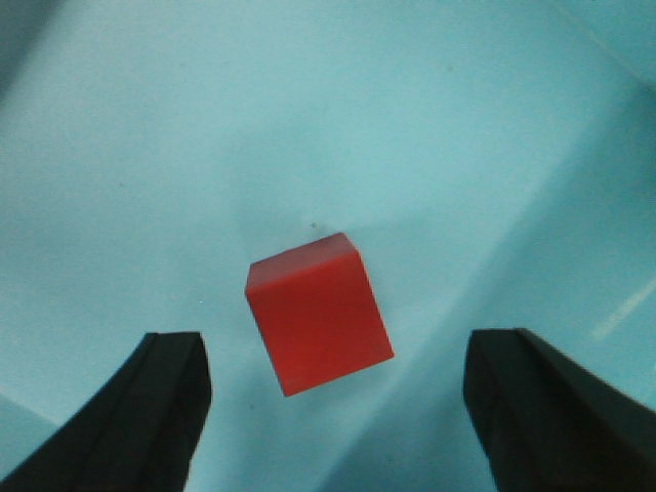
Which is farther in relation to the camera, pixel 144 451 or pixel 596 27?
pixel 596 27

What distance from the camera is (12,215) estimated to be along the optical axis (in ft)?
0.558

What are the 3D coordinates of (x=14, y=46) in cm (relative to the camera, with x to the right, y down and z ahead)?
(-9.9, -5.6, 16.1)

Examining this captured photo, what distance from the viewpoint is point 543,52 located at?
182mm

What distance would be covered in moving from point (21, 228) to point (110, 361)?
0.181ft

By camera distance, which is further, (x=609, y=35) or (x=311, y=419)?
(x=311, y=419)

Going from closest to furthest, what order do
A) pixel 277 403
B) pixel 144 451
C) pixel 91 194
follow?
pixel 144 451 → pixel 91 194 → pixel 277 403

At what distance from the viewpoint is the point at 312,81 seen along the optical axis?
17.4cm

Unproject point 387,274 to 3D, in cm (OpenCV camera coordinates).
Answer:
(2.2, 1.8, 18.9)

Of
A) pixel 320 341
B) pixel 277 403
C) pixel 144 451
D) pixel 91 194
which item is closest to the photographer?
pixel 144 451

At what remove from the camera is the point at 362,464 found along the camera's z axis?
7.94 inches

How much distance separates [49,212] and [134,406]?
10.9 cm

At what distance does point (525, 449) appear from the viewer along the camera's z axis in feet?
0.263

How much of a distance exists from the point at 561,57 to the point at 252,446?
183mm

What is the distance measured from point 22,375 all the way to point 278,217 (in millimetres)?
106

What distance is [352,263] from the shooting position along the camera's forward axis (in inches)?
5.85

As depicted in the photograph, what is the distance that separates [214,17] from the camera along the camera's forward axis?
16.7 cm

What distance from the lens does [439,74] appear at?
0.179m

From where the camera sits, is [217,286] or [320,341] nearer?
[320,341]

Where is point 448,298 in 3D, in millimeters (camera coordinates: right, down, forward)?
(45, 28, 193)

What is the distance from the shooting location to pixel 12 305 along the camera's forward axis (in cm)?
17.5

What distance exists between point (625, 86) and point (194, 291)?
17.3 centimetres

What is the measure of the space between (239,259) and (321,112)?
60 millimetres
